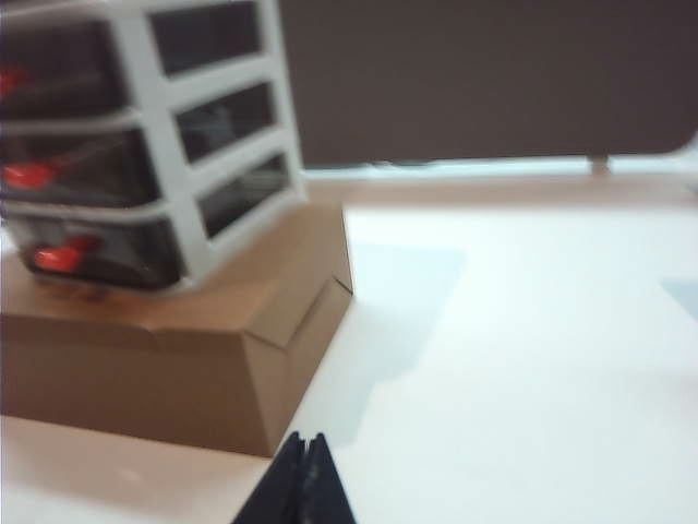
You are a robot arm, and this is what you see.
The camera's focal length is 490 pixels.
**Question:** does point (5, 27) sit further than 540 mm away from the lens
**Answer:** No

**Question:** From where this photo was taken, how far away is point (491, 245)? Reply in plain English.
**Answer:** It's about 495 mm away.

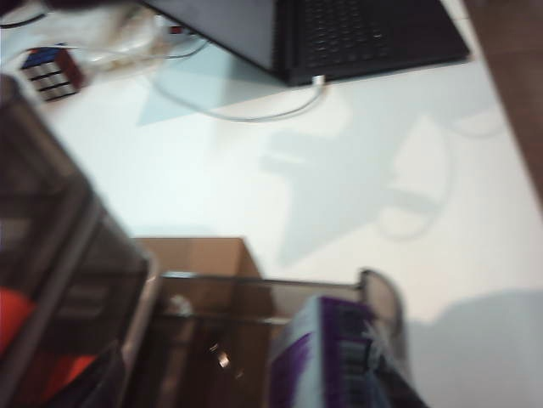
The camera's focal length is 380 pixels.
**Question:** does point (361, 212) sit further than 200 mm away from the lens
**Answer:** Yes

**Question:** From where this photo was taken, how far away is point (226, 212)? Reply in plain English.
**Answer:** It's about 382 mm away.

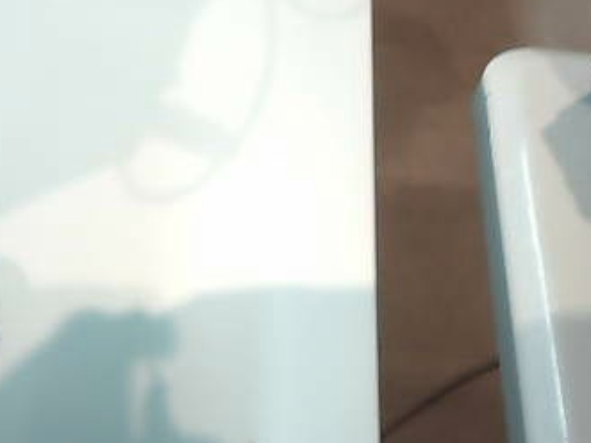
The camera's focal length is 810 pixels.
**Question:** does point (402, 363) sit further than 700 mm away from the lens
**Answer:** Yes

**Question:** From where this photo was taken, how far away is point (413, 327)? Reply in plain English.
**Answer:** It's about 1222 mm away.

